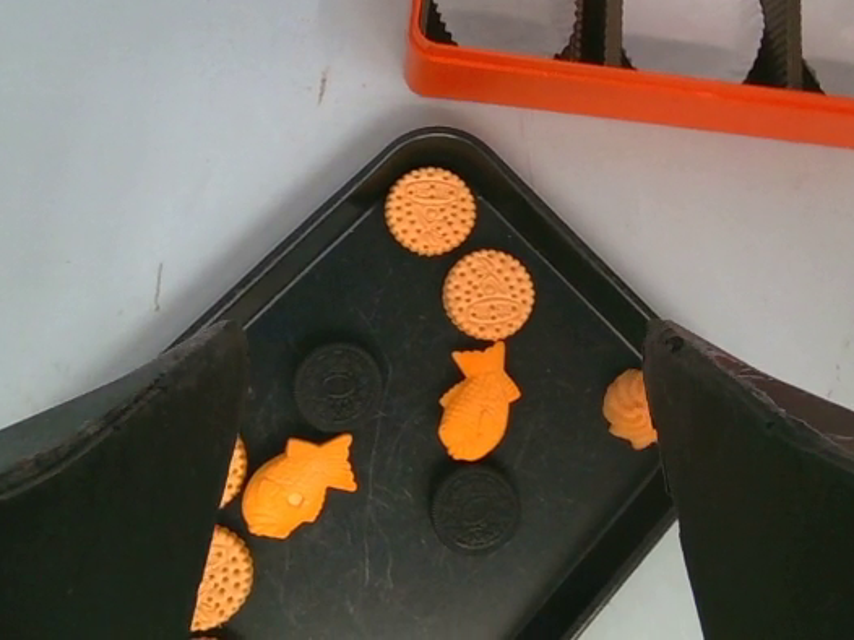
(1) After going 8.4 cm forward, am I still short of the dark round cookie at x=474, y=505? Write 1 for yes and 0 for no.
Solution: 0
(2) Identify whether the orange box at x=770, y=111 is left or right of the gripper in the image.
Solution: Right
(3) Left or right of the claw is the round orange cookie at x=489, y=286?
Solution: Right
(4) The orange box at x=770, y=111: still ahead of the fingertips after they advance 45 cm in the direction they face? Write 1 for yes and 0 for no.
Solution: 0
(5) Test item: indicate whether the black tray at x=364, y=579 is located left or right of the gripper.
Solution: Left
(6) To get my fingers lined up with the dark round cookie at x=474, y=505, which way and how far do I move sideways?
Solution: 1.3 cm to the right
